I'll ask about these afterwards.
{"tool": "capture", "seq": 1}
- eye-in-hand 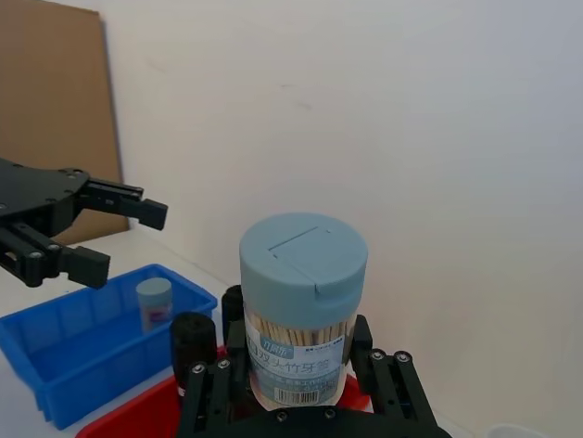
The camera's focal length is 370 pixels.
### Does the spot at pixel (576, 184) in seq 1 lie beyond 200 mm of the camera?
yes

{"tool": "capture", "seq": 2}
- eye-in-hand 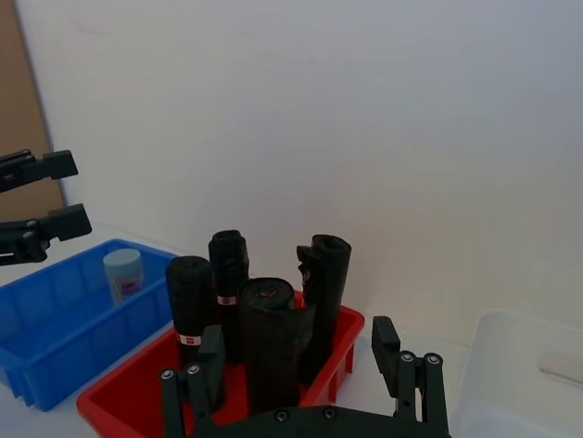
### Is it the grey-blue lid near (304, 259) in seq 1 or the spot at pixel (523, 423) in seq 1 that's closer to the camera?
grey-blue lid near (304, 259) in seq 1

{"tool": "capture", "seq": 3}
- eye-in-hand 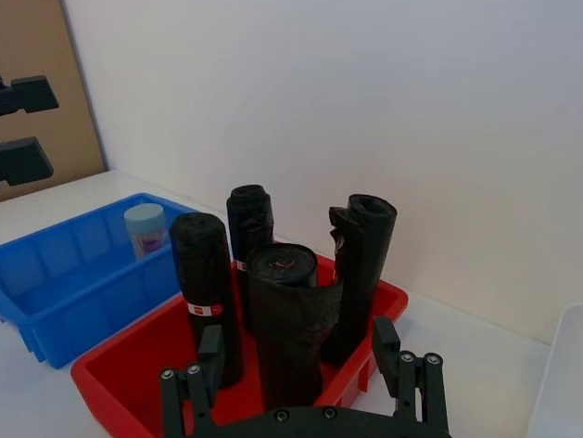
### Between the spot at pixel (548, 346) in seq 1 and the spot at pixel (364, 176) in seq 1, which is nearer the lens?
spot at pixel (548, 346) in seq 1

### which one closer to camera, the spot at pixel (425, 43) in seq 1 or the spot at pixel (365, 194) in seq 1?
spot at pixel (425, 43) in seq 1

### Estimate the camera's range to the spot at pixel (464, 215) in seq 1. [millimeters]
382

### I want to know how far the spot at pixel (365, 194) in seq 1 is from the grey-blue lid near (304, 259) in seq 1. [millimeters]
349

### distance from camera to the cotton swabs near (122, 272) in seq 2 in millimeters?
505

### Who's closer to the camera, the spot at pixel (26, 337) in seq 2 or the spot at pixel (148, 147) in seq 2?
spot at pixel (26, 337) in seq 2

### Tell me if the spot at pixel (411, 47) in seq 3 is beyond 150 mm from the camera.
yes

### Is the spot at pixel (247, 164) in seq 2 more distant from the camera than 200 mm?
yes

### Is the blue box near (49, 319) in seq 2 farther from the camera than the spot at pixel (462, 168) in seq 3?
yes

